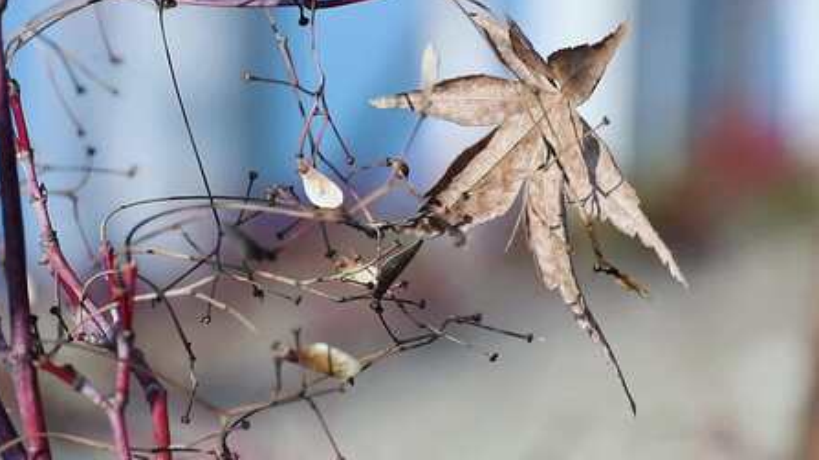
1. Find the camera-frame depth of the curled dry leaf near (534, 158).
about 382 millimeters
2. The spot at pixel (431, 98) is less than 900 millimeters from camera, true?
yes
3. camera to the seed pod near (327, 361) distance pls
about 354 millimeters
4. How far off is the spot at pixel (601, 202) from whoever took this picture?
about 380 millimeters
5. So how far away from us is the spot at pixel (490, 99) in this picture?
about 382 millimeters
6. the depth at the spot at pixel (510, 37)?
about 370 millimeters
